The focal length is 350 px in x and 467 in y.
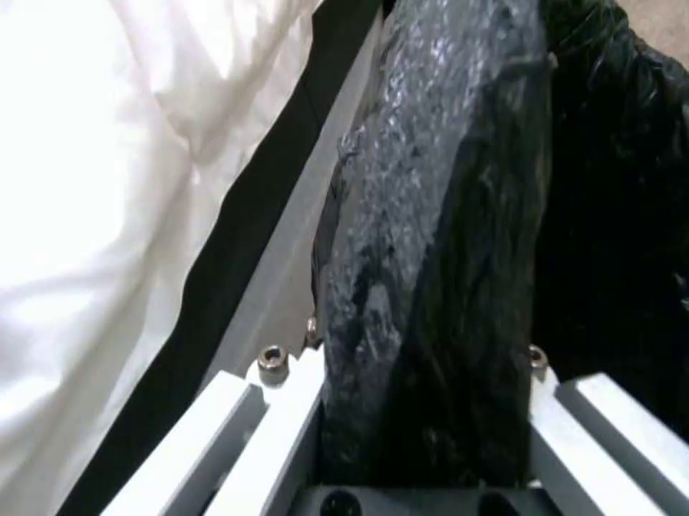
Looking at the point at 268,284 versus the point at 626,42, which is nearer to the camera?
the point at 626,42

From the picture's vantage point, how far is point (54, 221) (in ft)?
0.558

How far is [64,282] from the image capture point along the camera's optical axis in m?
0.175

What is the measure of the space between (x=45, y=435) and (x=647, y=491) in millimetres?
237

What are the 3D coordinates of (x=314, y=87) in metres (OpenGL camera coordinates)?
(-0.042, 0.187, -0.512)

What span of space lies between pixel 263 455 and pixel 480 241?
50 millimetres

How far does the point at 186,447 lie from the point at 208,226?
0.827 ft

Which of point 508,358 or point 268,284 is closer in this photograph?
point 508,358

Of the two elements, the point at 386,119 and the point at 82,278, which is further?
the point at 82,278

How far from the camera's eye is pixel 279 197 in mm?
435

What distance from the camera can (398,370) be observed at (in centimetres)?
6.4

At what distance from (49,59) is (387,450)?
0.214 meters

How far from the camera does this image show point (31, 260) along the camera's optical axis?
0.162 metres

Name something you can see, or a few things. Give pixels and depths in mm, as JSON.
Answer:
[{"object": "black bag", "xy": [430, 236], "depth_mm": 60}]

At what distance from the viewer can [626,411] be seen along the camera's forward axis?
0.070 m

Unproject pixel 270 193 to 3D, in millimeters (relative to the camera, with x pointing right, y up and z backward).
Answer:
(-87, 57, -418)

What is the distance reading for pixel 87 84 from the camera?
0.617 feet

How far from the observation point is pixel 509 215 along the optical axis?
62 mm
